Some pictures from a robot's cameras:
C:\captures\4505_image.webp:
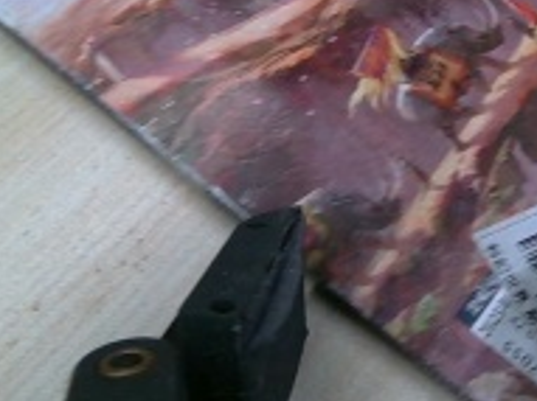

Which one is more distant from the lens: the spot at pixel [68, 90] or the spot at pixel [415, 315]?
spot at pixel [68, 90]

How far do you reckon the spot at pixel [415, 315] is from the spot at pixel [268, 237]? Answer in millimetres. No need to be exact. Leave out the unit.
38

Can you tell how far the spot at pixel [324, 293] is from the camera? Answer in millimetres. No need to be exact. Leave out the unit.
102

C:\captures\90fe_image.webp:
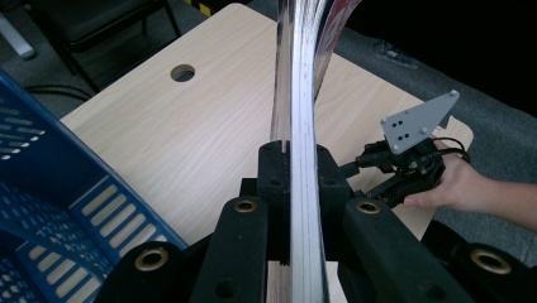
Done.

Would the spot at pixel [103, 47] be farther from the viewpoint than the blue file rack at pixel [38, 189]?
Yes.

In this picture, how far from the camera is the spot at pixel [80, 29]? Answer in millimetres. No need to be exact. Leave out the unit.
939

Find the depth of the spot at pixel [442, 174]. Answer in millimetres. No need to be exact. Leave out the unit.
332

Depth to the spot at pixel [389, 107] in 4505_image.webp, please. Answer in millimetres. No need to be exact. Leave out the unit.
111

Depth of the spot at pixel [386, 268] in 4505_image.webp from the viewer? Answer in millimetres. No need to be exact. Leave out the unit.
97

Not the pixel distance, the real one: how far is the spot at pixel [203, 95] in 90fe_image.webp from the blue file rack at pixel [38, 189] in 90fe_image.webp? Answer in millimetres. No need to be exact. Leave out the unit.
294

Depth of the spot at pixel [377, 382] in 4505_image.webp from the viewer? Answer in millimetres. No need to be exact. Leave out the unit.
105

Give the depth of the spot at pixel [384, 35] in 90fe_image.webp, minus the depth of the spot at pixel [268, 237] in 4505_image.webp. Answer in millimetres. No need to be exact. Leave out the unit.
1345

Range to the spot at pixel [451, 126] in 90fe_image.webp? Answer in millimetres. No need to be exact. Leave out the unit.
506

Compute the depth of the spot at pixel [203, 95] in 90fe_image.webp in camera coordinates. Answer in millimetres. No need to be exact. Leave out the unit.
530

